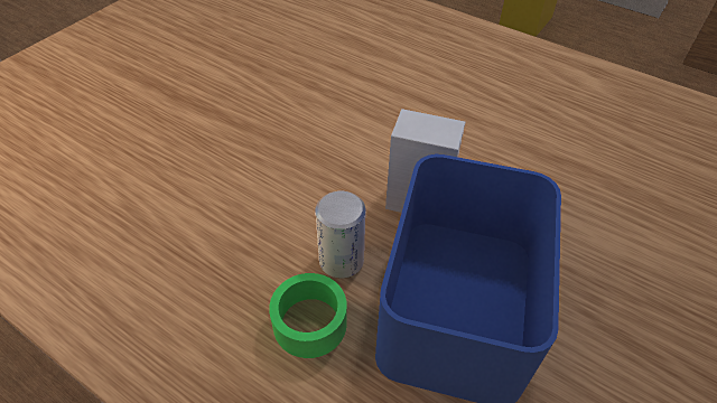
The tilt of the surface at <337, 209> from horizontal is 0 degrees.
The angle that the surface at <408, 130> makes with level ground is 0 degrees.
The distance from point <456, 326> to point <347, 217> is 8.2 in.
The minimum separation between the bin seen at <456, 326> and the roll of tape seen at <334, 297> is 1.8 in.
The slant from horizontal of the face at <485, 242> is 1 degree.
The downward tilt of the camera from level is 49 degrees.
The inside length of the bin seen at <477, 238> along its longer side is 9.9 in.
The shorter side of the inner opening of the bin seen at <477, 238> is 7.0 in.
